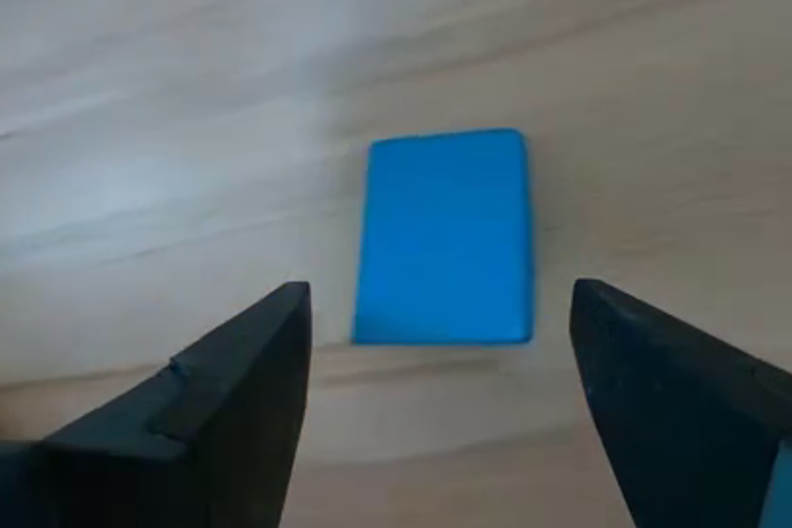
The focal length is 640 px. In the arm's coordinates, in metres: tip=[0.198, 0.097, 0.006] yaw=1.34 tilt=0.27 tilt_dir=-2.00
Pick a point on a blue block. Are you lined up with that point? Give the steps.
Blue block: at (444, 237)
Going straight down, the gripper lands at: (450, 313)
Error right in the picture ~ -0.002 m
Error up in the picture ~ 0.012 m
Picture right, in the arm's axes = (cos(yaw), sin(yaw)) = (cos(1.34), sin(1.34)) = (0.229, 0.973)
Picture up, in the arm's axes = (-sin(yaw), cos(yaw)) = (-0.973, 0.229)
Move = error right * picture right + error up * picture up = -0.002 * (0.229, 0.973) + 0.012 * (-0.973, 0.229) = (-0.012, 0.001) m
New position = tip + move = (0.198, 0.097) + (-0.012, 0.001) = (0.186, 0.098) m
Distance to move = sqrt((-0.012)**2 + 0.001**2) = 0.012 m
Lined up (within 0.02 m)? 0.012 < 0.02, so yes
